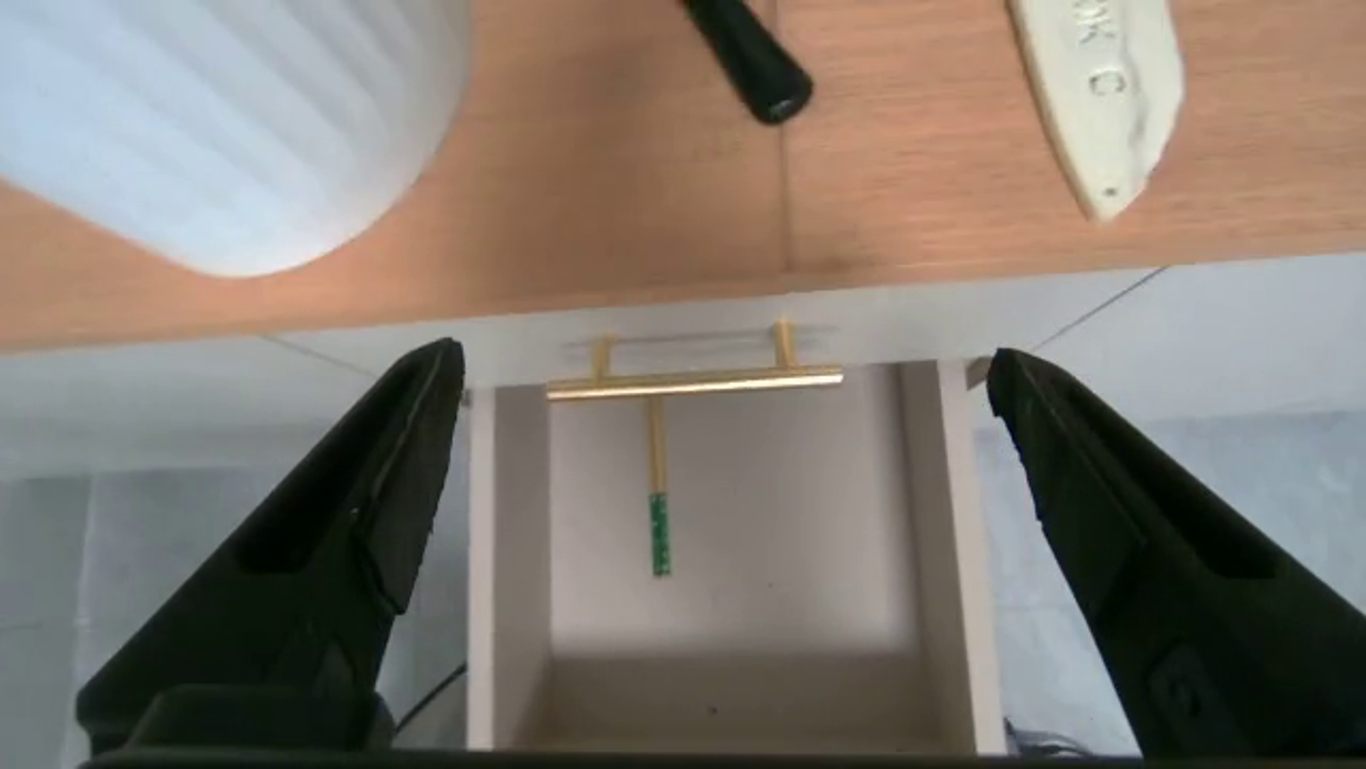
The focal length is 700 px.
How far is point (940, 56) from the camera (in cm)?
24.5
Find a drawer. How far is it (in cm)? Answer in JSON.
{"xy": [807, 641], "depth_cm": 57.7}
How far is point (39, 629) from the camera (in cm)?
101.2
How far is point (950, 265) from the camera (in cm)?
22.6
